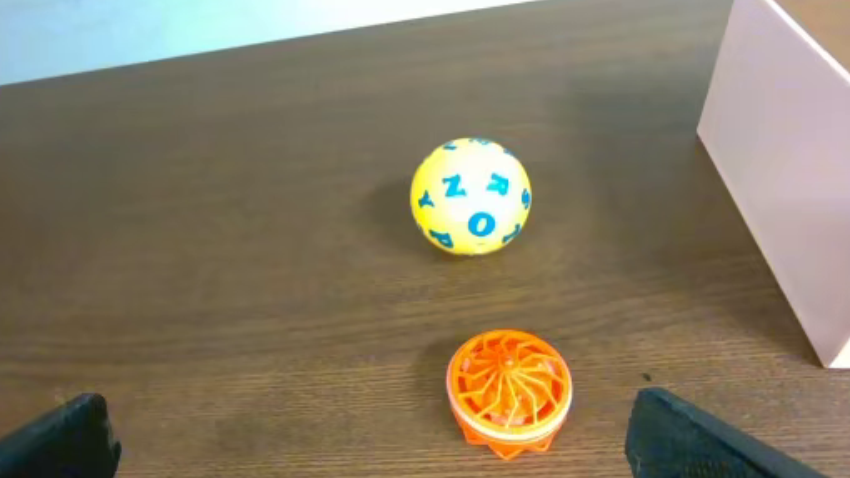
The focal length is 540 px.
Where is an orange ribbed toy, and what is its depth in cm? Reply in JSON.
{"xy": [505, 377], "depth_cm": 22.5}
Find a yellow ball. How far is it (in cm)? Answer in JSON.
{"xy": [469, 180], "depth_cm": 27.4}
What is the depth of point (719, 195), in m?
0.321
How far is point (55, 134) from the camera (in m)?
0.525
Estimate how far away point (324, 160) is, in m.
0.415
